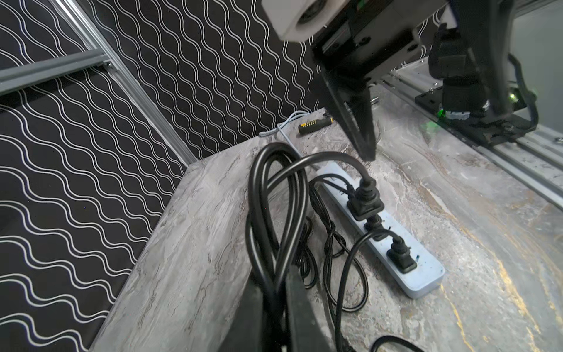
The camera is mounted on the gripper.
Measure longest side of the plug seen at x=399, y=252. Answer: Roughly 36 mm.
From the plug seen at x=399, y=252, how far is the pale blue power strip seen at x=421, y=280? Answer: About 33 mm.
What's the camera depth reading for the pale blue power strip? Answer: It's about 206 mm away.
How far off is the plug seen at x=399, y=252 from whoever took this picture? Answer: The plug seen at x=399, y=252 sits about 210 mm away.
